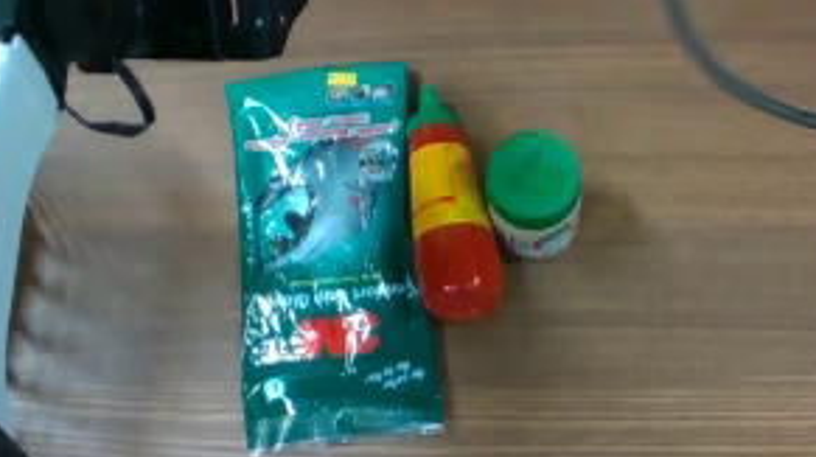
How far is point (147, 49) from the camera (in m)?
0.70
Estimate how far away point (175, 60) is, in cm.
71.3
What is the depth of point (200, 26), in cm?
70.1
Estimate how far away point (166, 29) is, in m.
0.70
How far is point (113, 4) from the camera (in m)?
0.65
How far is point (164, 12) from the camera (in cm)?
68.9
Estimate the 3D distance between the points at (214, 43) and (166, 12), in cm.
2.9
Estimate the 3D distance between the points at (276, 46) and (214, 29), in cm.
3.5
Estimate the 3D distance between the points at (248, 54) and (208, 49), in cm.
2.4
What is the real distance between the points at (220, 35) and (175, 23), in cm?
2.6
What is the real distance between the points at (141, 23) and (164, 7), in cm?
2.0
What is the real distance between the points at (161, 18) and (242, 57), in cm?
5.1
